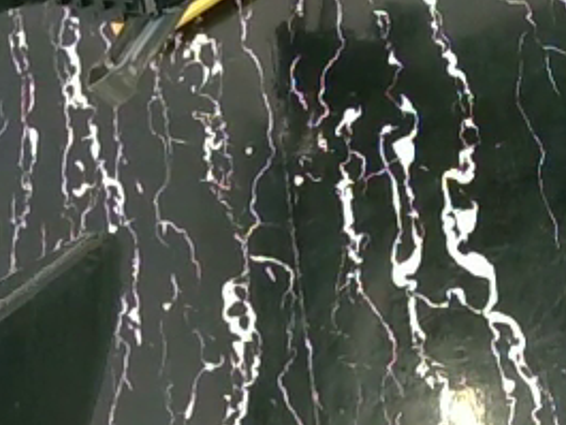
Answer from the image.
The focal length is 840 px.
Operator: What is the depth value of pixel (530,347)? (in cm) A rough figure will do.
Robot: 47cm
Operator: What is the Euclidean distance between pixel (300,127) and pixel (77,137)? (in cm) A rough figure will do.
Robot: 21cm
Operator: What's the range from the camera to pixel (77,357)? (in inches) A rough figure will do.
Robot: 5in
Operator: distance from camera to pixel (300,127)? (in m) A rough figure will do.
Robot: 0.57m
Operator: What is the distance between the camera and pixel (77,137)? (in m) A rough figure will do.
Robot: 0.69m
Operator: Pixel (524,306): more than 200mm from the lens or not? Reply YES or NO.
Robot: YES
